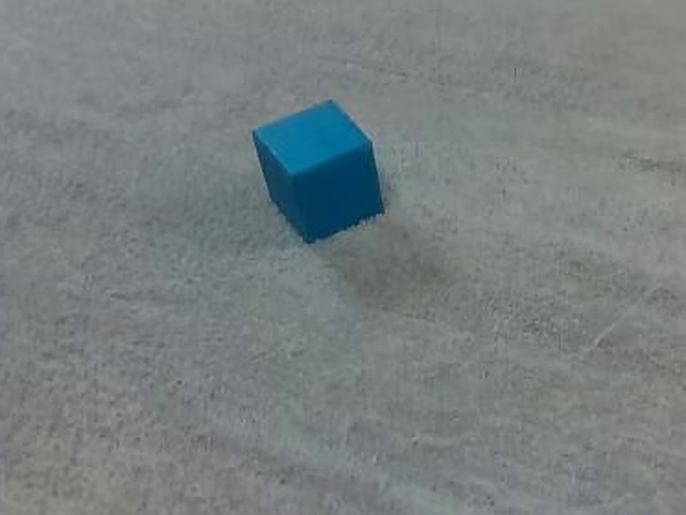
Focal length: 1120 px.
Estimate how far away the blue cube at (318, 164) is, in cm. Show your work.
True size ≈ 5.5 cm
Edge pixels: (299, 113), (344, 229)
Size in the image = √((344 - 299)² + (229 - 113)²) = 124 px
Distance from the camera = focal length · true size / size in the image = 1120 · 5.5 / 124 = 49.7 cm
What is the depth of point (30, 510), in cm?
40.0
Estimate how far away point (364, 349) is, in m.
0.448
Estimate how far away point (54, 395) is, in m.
0.439
